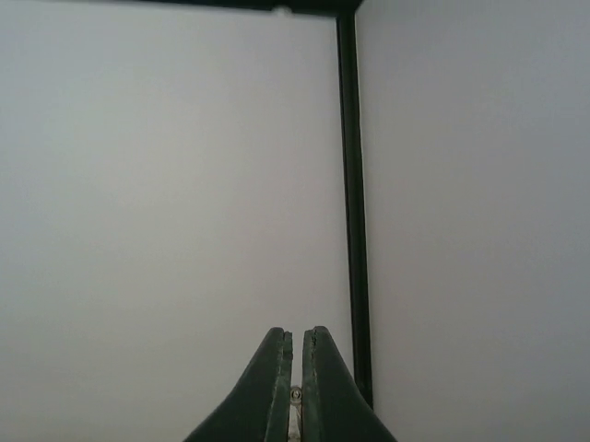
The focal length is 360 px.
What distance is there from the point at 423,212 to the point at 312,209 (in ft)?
0.822

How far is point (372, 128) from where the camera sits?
0.658m

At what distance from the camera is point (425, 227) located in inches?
20.50

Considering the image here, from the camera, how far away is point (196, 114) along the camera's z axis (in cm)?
65.7

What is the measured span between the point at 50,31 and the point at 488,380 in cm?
82.4

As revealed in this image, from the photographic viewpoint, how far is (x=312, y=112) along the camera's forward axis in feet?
2.347

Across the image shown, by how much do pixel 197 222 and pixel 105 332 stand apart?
25.0 centimetres

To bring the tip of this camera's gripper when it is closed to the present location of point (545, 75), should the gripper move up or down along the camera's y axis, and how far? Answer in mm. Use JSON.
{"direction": "up", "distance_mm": 163}

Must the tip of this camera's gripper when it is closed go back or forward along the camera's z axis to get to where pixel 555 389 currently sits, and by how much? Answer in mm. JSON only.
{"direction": "forward", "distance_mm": 236}

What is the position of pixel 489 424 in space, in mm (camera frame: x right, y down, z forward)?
(229, 241, 417)

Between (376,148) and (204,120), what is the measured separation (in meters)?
0.319

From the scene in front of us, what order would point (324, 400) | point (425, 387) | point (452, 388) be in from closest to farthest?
point (324, 400) → point (452, 388) → point (425, 387)

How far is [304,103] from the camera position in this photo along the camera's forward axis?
2.330 ft

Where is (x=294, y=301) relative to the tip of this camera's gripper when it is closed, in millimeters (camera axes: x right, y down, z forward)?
(-2, 130, 620)

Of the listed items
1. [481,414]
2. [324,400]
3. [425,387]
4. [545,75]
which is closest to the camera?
[324,400]

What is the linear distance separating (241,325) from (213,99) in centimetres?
42.8

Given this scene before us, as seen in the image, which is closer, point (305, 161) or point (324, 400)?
point (324, 400)

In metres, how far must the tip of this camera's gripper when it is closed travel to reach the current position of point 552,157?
0.334

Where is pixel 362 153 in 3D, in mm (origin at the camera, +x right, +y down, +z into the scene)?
(134, -130, 710)

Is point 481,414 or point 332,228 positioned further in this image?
point 332,228

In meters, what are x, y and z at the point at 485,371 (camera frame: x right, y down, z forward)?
(0.224, 0.179, 0.420)

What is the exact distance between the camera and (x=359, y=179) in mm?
720

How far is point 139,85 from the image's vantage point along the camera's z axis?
630 mm

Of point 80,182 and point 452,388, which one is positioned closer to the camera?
point 452,388

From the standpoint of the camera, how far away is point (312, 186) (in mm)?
720

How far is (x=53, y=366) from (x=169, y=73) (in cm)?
54.7

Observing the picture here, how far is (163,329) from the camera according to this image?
0.653 metres
